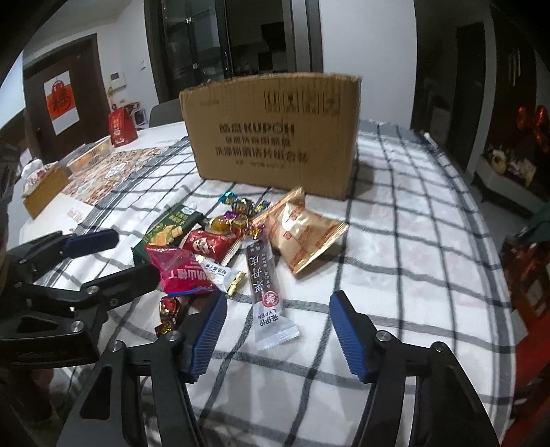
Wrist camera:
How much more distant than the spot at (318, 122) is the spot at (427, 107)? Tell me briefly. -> Around 201 cm, I think.
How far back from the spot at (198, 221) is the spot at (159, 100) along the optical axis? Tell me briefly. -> My estimate is 129 cm.
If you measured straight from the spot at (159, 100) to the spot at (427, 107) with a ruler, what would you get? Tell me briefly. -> I get 360 cm.
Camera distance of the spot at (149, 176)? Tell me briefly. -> Around 38 cm.
